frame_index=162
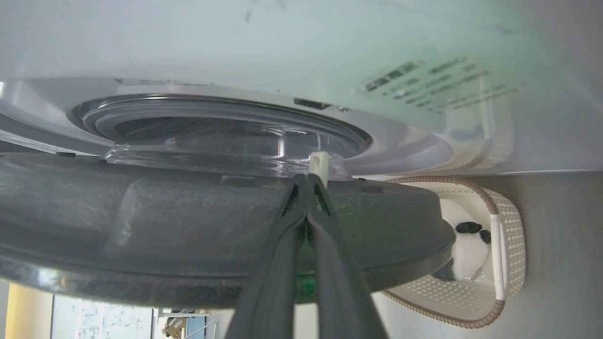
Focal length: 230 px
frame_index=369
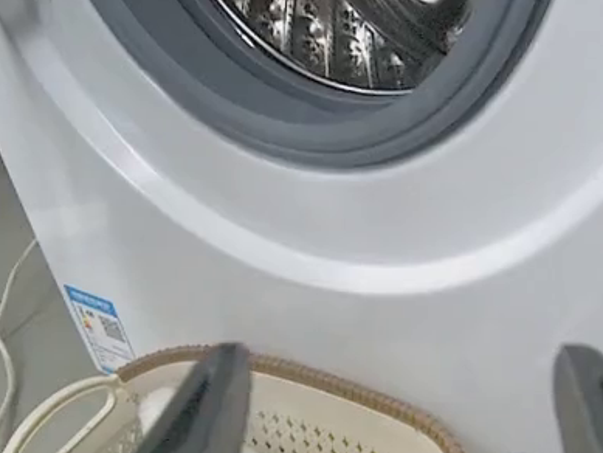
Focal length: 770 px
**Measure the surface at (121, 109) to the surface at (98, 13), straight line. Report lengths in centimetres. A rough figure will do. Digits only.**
7

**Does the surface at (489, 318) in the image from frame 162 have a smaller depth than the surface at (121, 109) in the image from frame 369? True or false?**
true

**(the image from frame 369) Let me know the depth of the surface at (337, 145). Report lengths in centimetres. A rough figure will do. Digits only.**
46

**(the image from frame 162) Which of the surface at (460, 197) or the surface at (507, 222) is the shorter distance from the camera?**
surface at (507, 222)

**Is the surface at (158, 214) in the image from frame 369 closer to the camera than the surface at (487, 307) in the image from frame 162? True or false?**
false

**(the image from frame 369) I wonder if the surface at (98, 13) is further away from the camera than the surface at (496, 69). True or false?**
true

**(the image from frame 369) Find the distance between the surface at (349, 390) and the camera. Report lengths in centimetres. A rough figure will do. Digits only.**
53

